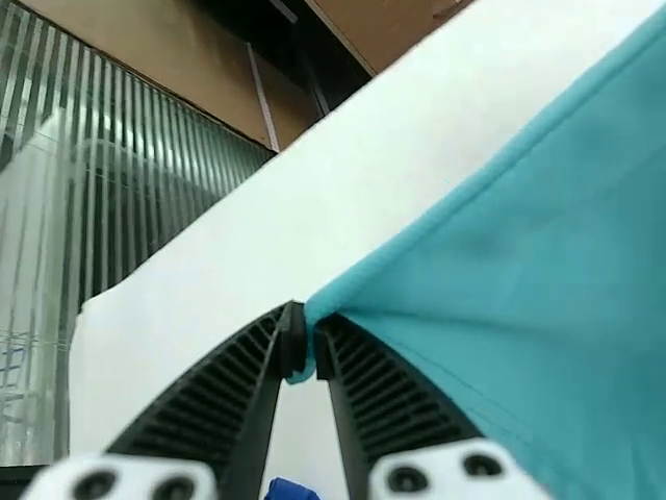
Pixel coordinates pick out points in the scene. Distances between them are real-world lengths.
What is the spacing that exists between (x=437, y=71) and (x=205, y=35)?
136.0 cm

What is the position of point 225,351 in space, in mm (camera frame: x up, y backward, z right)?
(-23, -107, -25)

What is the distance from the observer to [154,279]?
514 mm

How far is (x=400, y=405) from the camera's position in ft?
0.304

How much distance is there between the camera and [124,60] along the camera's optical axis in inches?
46.96

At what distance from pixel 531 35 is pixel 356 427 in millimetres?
335

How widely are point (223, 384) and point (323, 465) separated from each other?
0.254 meters

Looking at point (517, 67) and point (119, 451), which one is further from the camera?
point (517, 67)

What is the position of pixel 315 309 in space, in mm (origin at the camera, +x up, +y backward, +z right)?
(-16, -127, -5)

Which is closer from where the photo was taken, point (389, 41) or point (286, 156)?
point (286, 156)

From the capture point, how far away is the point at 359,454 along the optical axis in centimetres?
8.3

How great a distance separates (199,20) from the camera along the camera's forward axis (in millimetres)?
1541

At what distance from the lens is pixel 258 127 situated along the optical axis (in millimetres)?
1432

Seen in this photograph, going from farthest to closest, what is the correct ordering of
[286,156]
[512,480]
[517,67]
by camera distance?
[286,156]
[517,67]
[512,480]

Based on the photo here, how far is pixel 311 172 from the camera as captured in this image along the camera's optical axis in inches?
16.54

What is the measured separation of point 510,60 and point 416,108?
7.4 centimetres

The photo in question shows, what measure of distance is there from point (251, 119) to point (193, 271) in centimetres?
104.9

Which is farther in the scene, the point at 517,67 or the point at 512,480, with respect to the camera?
the point at 517,67

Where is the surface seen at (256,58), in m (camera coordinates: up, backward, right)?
(0.666, -1.637, -0.266)

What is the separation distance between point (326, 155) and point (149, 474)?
0.364 meters

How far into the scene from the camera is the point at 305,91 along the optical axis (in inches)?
64.88

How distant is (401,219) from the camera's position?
0.347m

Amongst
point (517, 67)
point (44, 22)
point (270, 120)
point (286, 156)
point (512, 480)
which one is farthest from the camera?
point (270, 120)
